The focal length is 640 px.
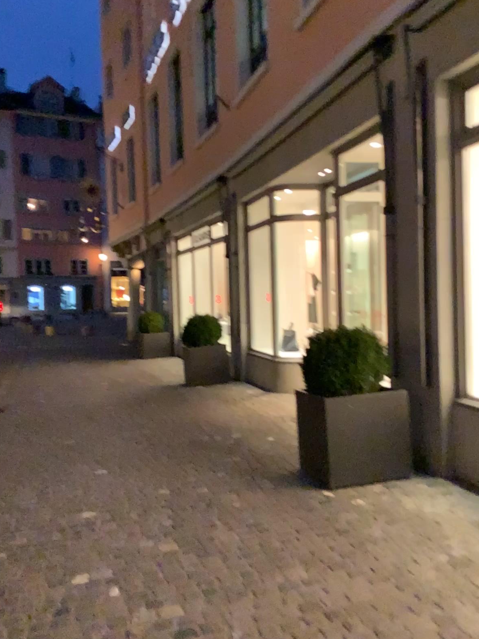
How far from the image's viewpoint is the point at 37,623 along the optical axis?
266cm

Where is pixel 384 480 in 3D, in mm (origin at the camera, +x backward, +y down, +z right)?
(-4234, 1068, 961)

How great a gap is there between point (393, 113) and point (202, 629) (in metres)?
3.69

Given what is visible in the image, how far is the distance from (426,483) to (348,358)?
0.94 metres

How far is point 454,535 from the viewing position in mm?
3233

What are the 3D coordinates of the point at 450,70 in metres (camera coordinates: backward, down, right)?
(-3.93, -1.56, 1.32)

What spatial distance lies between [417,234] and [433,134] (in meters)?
0.68

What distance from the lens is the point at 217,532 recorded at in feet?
11.5

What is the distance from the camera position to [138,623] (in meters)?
2.58

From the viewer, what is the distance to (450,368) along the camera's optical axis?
4.20m

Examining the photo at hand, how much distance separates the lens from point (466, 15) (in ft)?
12.4

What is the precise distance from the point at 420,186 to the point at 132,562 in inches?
119

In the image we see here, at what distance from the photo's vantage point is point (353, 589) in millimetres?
2721

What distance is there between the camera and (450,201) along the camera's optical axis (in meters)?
4.15

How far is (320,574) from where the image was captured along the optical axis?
2.89 m

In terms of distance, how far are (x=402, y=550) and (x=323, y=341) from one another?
1.66 metres

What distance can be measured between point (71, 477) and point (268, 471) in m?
1.46

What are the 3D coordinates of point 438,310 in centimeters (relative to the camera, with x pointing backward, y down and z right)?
(-421, -6, 132)
